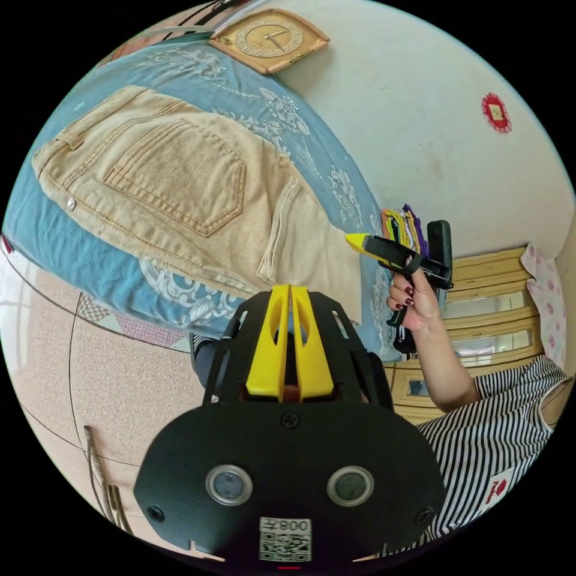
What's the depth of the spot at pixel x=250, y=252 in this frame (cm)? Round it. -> The camera is 30 cm from the spot at pixel x=250, y=252.
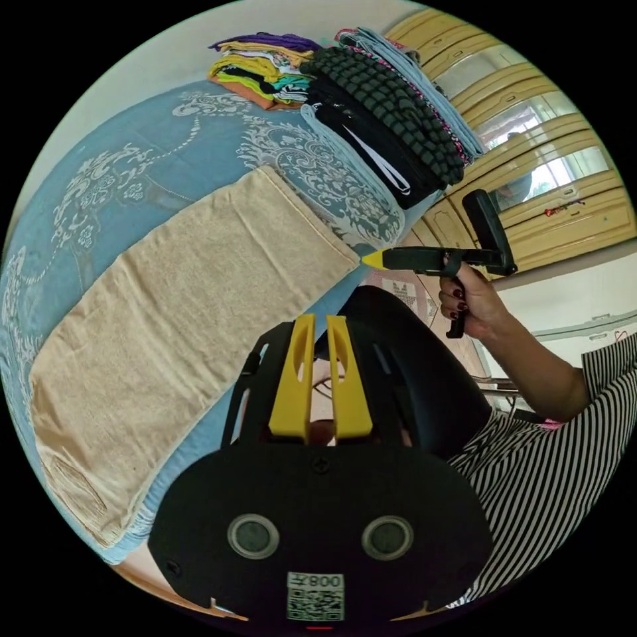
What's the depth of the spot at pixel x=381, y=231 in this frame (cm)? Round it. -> The camera is 46 cm from the spot at pixel x=381, y=231.
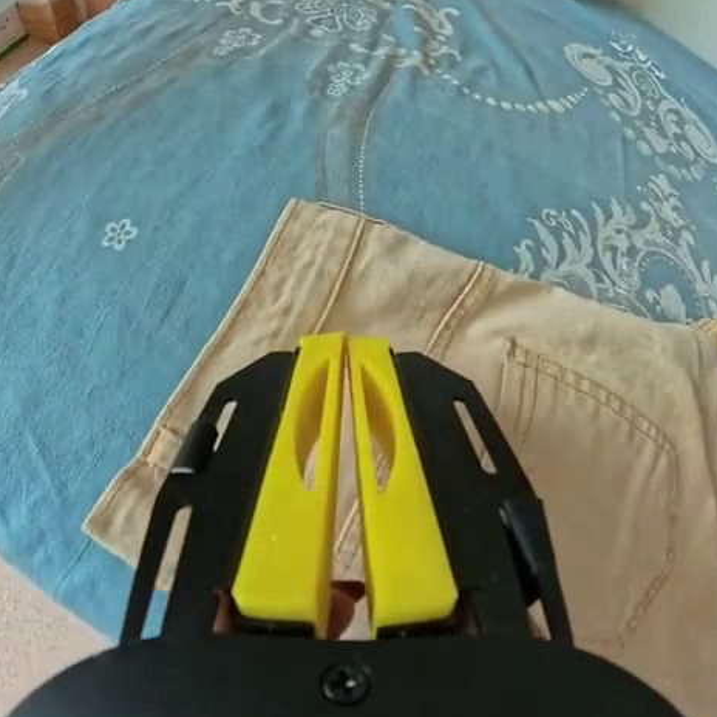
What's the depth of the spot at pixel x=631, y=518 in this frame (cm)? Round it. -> The camera is 29 cm from the spot at pixel x=631, y=518.
